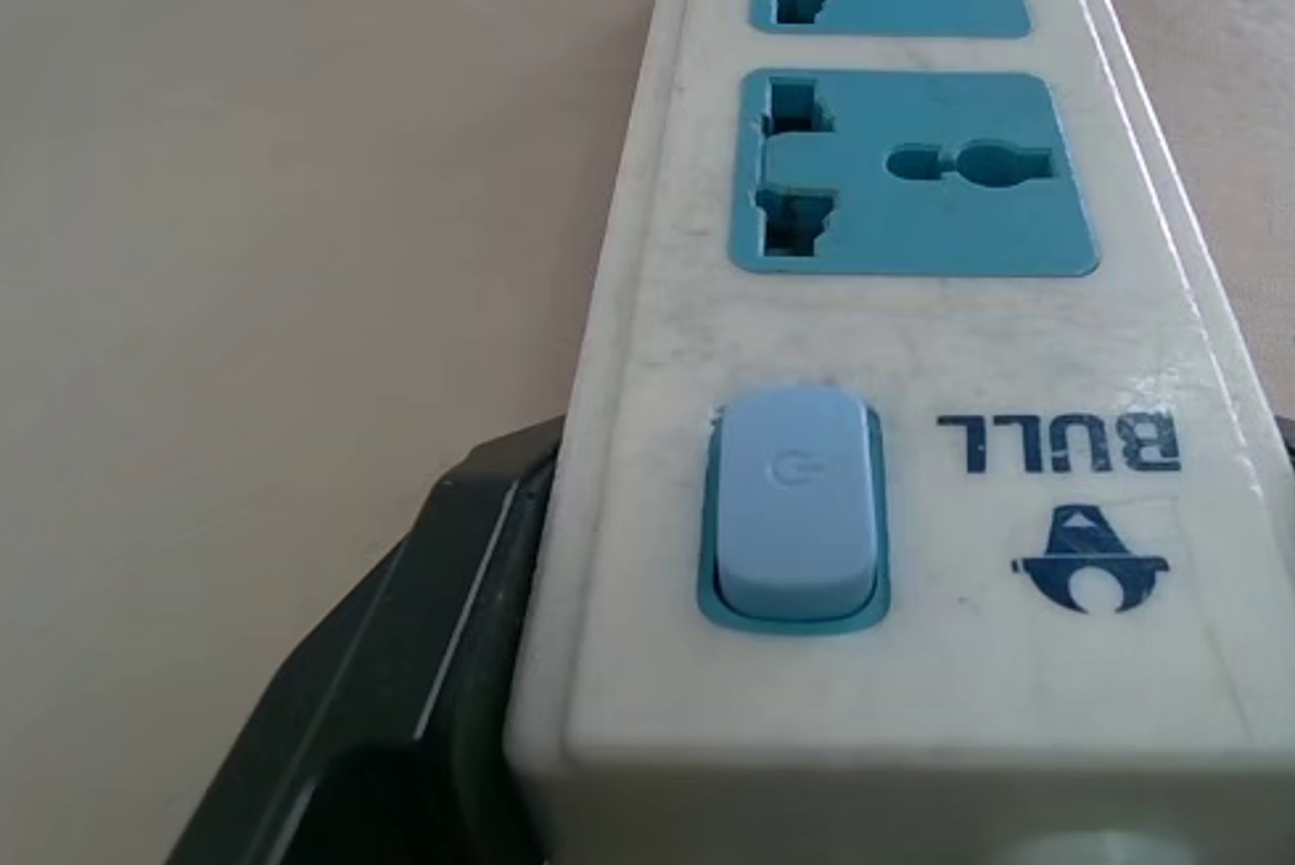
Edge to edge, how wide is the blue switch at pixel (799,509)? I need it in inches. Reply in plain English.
From the image, the width of the blue switch at pixel (799,509) is estimated at 0.5 in.
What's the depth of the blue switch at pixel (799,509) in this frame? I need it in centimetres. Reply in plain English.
Measured from the camera, the blue switch at pixel (799,509) is 6.9 cm away.
